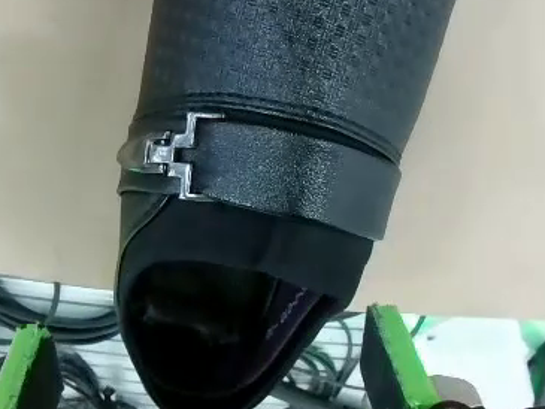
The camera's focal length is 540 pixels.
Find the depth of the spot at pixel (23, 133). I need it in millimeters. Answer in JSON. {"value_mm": 215}
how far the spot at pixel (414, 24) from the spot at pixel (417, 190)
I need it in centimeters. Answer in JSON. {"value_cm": 12.7}
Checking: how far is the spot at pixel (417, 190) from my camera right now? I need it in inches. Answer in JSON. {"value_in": 10.0}
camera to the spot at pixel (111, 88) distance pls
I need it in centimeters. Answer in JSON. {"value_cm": 20.6}
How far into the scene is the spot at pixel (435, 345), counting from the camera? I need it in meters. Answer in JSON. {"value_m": 0.549}
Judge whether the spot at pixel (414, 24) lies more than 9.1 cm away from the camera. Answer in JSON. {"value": true}
